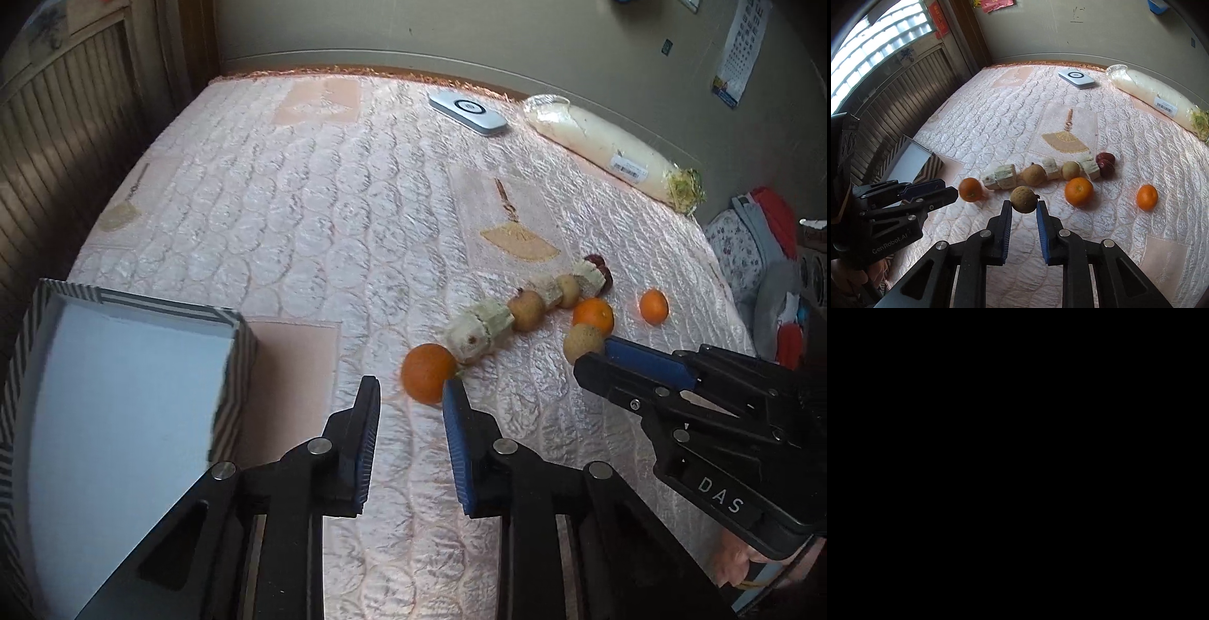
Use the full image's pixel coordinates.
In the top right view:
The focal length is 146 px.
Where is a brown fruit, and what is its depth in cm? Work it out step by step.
Position in the image: (1023, 200)
Opposite edges: (1019, 212), (1028, 187)
Apparent size = sqrt((1028 - 1019)^2 + (212 - 187)^2) = 27 px
Actual size: about 2.3 cm
Depth = focal length * actual size / apparent size = 146 * 2.3 / 27 = 12.4 cm
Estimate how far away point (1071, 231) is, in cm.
14.9
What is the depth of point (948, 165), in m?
0.248
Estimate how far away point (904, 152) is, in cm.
32.3
